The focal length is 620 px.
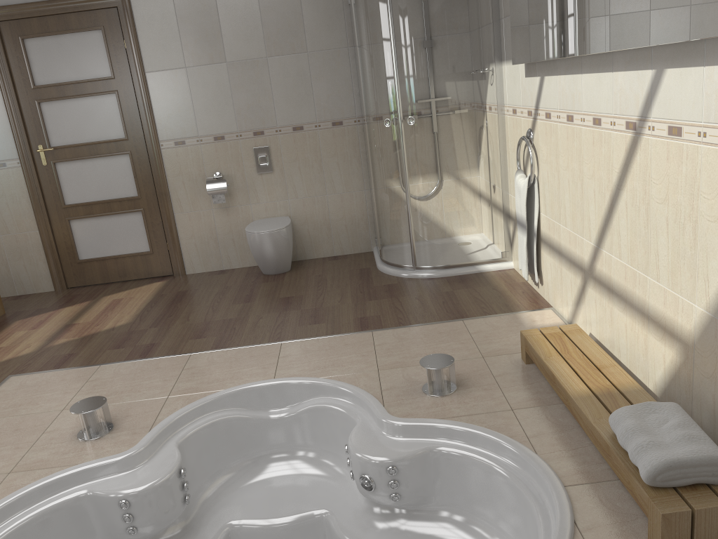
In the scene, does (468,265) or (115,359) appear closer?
(115,359)

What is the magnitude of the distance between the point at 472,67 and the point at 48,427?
10.0 feet

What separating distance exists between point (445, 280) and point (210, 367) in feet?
5.50

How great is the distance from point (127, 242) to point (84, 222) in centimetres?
36

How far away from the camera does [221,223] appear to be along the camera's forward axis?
16.2 ft

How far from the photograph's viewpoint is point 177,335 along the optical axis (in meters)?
3.71

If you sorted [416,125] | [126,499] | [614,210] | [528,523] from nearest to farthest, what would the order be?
1. [528,523]
2. [126,499]
3. [614,210]
4. [416,125]

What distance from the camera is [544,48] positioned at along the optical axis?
2816 millimetres

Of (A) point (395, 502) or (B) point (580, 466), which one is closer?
(B) point (580, 466)

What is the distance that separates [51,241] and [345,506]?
138 inches

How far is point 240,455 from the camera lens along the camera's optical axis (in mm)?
2888

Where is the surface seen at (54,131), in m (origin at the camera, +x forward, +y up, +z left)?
(4.72, 1.05, 2.31)

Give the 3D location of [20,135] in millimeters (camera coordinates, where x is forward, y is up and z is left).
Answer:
(4680, 1005, 2546)

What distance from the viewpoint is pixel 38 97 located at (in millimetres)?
4634

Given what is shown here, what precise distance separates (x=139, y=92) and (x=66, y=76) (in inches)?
21.7

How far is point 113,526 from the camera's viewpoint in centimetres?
237

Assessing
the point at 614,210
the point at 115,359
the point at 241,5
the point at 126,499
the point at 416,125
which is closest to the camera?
the point at 126,499

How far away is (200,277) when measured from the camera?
4.90 meters

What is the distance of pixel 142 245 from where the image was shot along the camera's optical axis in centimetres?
499

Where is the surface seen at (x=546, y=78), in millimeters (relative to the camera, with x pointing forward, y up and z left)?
(3082, 944, -930)

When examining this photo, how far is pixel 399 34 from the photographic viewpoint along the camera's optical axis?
382 centimetres

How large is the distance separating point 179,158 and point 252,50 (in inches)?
38.8

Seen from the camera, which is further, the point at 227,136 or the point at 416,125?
the point at 227,136
